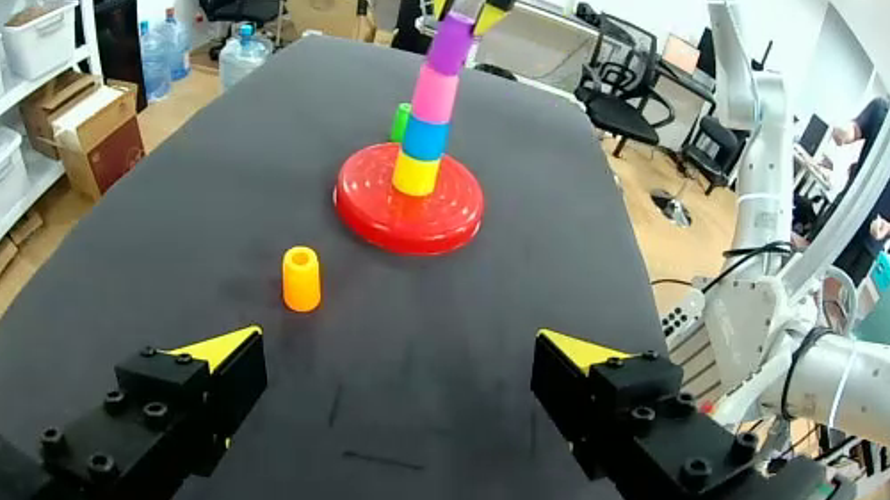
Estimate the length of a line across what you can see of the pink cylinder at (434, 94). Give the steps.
Actual span: about 4.8 cm
Edge pixels: (428, 121), (440, 74)
Span in pixels = sqrt((440 - 428)^2 + (121 - 74)^2) = 49 px
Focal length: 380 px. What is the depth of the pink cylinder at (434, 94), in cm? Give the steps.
Depth = focal length * actual span / span in pixels = 380 * 4.8 / 49 = 37.2 cm
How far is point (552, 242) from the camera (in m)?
0.438
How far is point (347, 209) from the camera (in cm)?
39.0
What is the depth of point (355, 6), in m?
2.065
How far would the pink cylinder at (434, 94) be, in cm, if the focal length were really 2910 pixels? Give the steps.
Depth = focal length * actual span / span in pixels = 2910 * 4.8 / 49 = 285.1 cm
